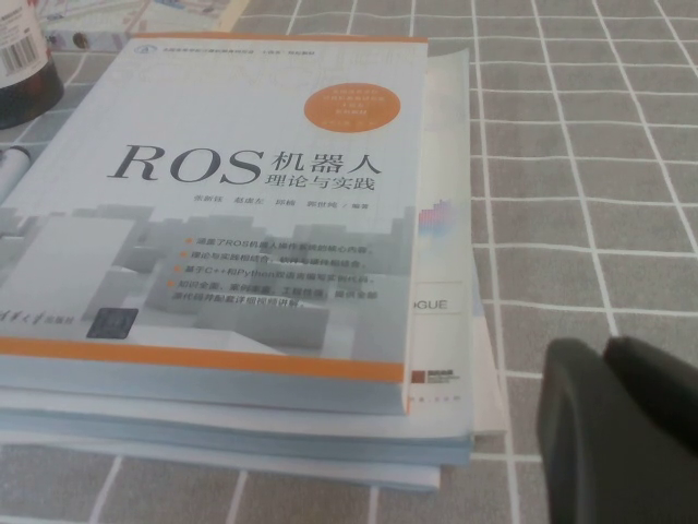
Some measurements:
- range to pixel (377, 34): 52.1 cm
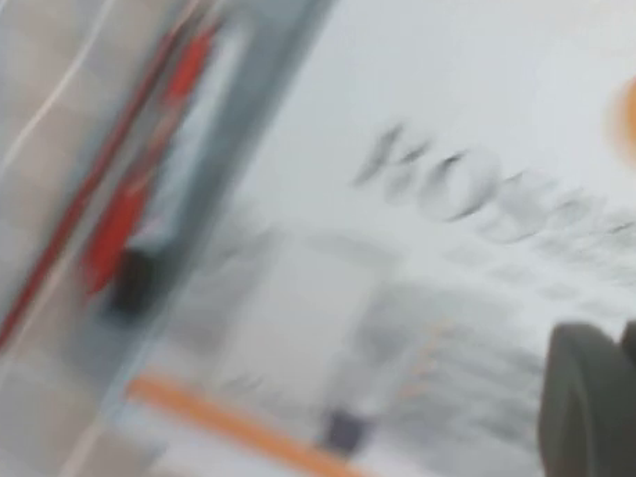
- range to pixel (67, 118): 38.7 cm
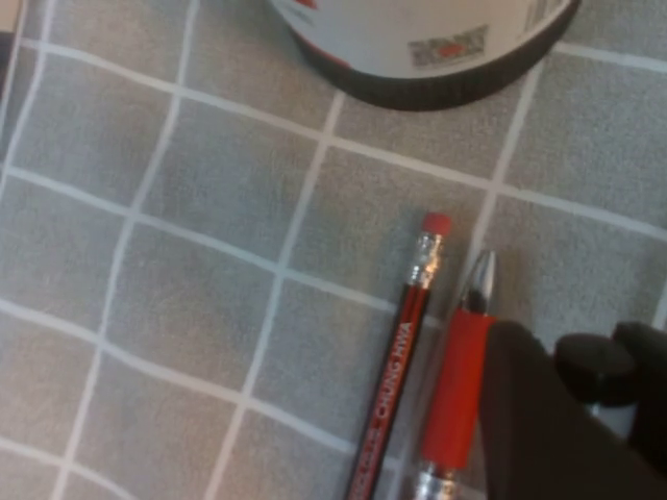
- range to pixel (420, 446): 7.5 cm
